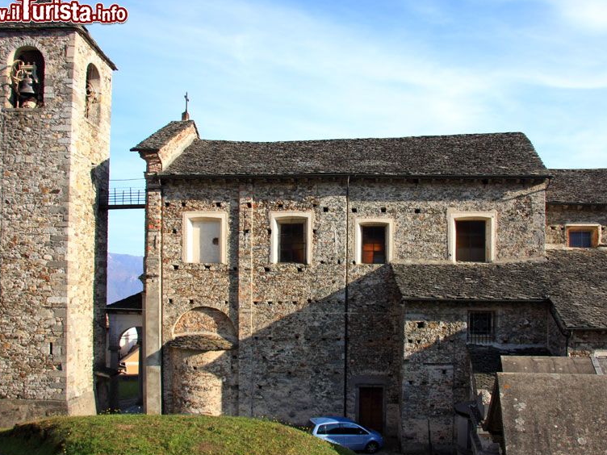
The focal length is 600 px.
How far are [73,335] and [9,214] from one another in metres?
4.69

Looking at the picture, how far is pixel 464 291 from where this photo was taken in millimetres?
18825

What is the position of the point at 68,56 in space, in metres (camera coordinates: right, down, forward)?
(-8.27, -6.03, 21.38)

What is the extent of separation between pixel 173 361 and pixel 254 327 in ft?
9.97

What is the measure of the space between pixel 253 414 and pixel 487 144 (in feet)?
43.8

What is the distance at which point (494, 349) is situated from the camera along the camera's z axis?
59.9 ft

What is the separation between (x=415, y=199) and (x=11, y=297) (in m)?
14.3

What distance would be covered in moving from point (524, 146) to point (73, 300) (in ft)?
57.2

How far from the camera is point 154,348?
21.2 m

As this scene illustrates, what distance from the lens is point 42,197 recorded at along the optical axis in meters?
21.0

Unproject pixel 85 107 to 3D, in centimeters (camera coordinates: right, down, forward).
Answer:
(-820, -451, 2285)

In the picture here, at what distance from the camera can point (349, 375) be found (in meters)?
20.6

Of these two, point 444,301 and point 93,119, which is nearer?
point 444,301

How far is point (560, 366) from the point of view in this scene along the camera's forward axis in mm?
11873

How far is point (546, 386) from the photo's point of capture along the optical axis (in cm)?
813

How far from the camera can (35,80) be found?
21.8 m

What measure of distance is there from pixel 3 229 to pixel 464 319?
1579cm

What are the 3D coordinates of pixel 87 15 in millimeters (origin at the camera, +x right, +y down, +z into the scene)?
(-7686, -7553, 21640)

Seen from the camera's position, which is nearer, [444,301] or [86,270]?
[444,301]

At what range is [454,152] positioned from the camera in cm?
2259
